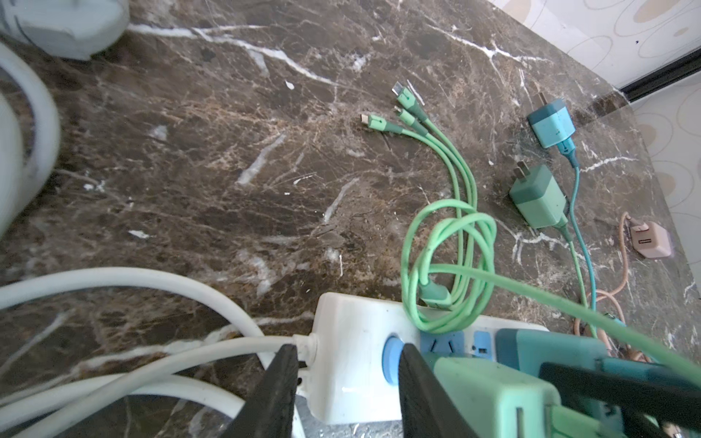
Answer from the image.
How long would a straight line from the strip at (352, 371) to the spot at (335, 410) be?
My estimate is 1.6 centimetres.

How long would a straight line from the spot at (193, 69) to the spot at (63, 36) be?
My estimate is 5.0 centimetres.

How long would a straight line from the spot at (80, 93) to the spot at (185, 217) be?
My estimate is 7.1 centimetres.

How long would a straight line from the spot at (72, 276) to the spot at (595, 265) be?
My estimate is 46.0 centimetres.

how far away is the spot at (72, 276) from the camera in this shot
Estimated at 9.4 centimetres.

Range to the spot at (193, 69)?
The spot at (193, 69) sits about 14.2 centimetres away.

